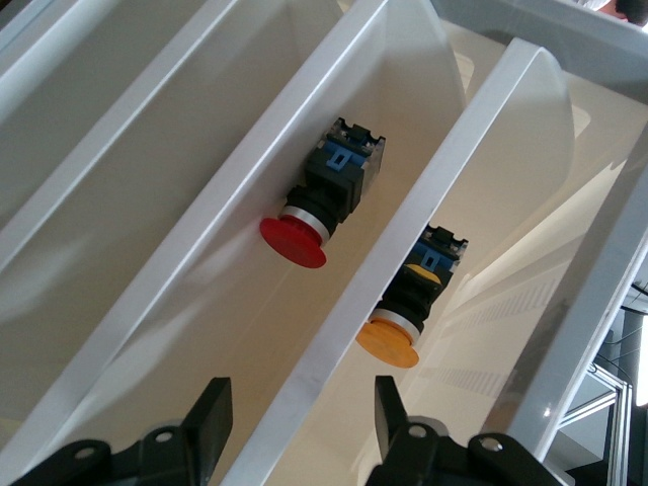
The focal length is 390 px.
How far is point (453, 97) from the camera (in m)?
0.210
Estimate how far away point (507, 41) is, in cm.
17.5
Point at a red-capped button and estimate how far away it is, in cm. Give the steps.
Location: (295, 240)
Endpoints: (263, 219), (325, 260)
Size in the image = sqrt((325 - 263)^2 + (260 - 219)^2) = 74 px
True size: about 3.7 cm
Distance = focal length * true size / size in the image = 390 * 3.7 / 74 = 19.5 cm
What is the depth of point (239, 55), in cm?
20.2
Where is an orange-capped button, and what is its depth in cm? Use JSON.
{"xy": [390, 339], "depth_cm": 20.0}
